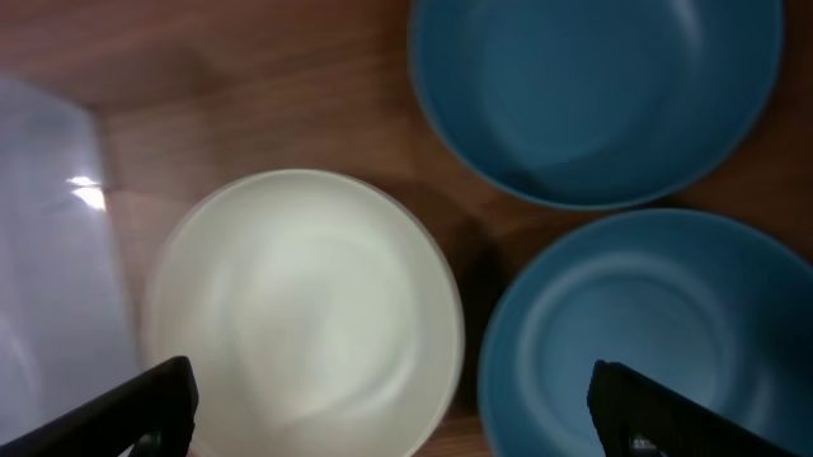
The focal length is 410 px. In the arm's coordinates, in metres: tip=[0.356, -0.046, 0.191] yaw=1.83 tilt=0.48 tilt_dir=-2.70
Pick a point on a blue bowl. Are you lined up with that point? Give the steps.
Blue bowl: pixel (593, 97)
Spot straight below the gripper: (429, 289)
Offset right in the picture ≈ 0.112 m
Offset up in the picture ≈ 0.135 m
Picture right, in the arm's axes = (cos(yaw), sin(yaw)) = (cos(1.83), sin(1.83)) = (-0.256, 0.967)
Picture up, in the arm's axes = (-sin(yaw), cos(yaw)) = (-0.967, -0.256)
Move = offset right × picture right + offset up × picture up = 0.112 × (-0.256, 0.967) + 0.135 × (-0.967, -0.256) = (-0.159, 0.074) m
Target = tip + move = (0.356, -0.046) + (-0.159, 0.074) = (0.197, 0.028) m
Length of the move = √((-0.159)² + 0.074²) = 0.175 m
Lined up (within 0.02 m)? 0.175 ≥ 0.02, so no
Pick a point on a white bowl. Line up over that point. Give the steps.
White bowl: pixel (302, 300)
Spot straight below the gripper: (429, 289)
Offset right in the picture ≈ -0.095 m
Offset up in the picture ≈ -0.012 m
Picture right, in the arm's axes = (cos(yaw), sin(yaw)) = (cos(1.83), sin(1.83)) = (-0.256, 0.967)
Picture up, in the arm's axes = (-sin(yaw), cos(yaw)) = (-0.967, -0.256)
Move = offset right × picture right + offset up × picture up = -0.095 × (-0.256, 0.967) + (-0.012) × (-0.967, -0.256) = (0.036, -0.089) m
Target = tip + move = (0.356, -0.046) + (0.036, -0.089) = (0.392, -0.135) m
Length of the move = √(0.036² + (-0.089)²) = 0.096 m
Lined up to begin with (within 0.02 m)? 0.096 ≥ 0.02, so no
